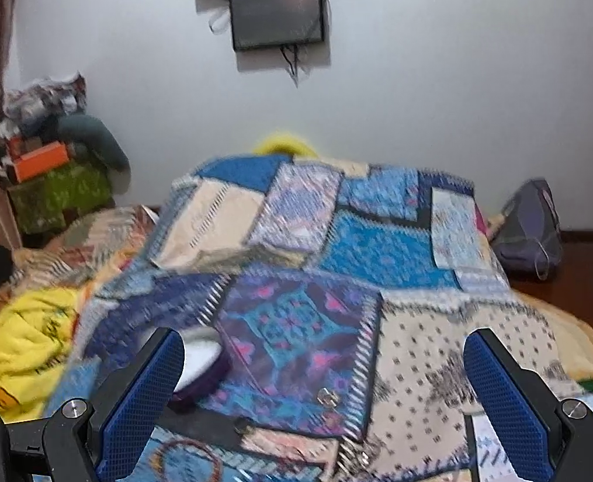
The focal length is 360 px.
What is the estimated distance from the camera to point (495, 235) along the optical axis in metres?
1.414

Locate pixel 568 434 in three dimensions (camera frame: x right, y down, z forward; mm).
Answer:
(62, 46, 57)

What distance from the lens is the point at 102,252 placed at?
3.462 feet

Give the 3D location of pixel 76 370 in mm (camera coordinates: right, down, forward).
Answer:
(-319, 184, 425)

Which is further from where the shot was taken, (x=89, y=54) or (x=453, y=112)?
(x=89, y=54)

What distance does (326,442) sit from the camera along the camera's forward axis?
29.5cm

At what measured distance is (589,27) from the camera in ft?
3.378

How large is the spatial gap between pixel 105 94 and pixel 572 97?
7.699 feet

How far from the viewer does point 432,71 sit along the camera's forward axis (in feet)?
4.383

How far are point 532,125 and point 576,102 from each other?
0.939 feet

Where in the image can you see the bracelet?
(189, 466)

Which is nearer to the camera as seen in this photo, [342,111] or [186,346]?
[186,346]

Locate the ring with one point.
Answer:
(328, 396)

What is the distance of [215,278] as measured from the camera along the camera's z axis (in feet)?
1.646

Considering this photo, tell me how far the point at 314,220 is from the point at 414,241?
22.5cm

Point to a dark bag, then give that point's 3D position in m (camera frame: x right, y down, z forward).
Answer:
(531, 224), at (0.993, -0.070, 1.300)

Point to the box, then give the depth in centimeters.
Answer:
[201, 367], 34.0 centimeters

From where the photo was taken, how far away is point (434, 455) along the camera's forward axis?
23.9 cm

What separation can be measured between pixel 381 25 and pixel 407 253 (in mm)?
1092

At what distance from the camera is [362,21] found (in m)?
1.292

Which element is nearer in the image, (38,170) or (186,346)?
(186,346)
